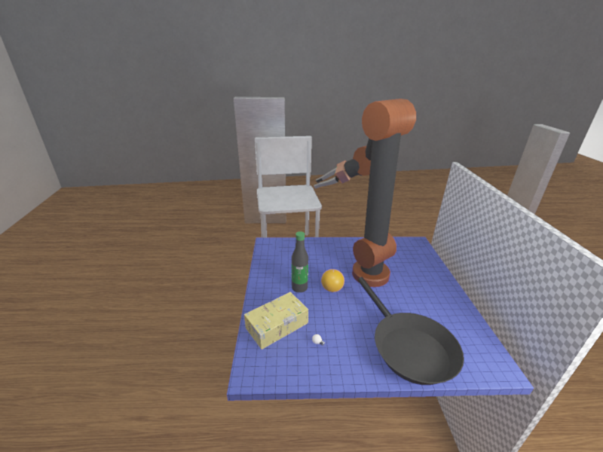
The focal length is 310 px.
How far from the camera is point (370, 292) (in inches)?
40.61

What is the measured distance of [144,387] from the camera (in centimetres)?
147.2

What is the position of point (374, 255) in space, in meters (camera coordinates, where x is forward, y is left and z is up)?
(1.069, -0.254, -0.100)

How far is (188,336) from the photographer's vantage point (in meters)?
1.738

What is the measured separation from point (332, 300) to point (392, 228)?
189.3 centimetres

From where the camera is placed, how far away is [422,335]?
37.36 inches

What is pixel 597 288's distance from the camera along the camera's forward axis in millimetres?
683

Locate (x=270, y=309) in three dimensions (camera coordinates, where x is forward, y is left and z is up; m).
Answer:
(0.960, 0.095, -0.259)

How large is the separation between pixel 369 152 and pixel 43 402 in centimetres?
179.7

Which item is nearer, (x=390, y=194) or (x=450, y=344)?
(x=450, y=344)

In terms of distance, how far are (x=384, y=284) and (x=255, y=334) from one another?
515 mm

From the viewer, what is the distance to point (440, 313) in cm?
103.7

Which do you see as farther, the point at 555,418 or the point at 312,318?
the point at 555,418

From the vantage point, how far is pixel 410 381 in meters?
0.809

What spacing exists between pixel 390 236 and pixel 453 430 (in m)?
0.896

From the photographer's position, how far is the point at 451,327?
98.4 cm

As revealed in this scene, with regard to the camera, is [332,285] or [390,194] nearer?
[390,194]
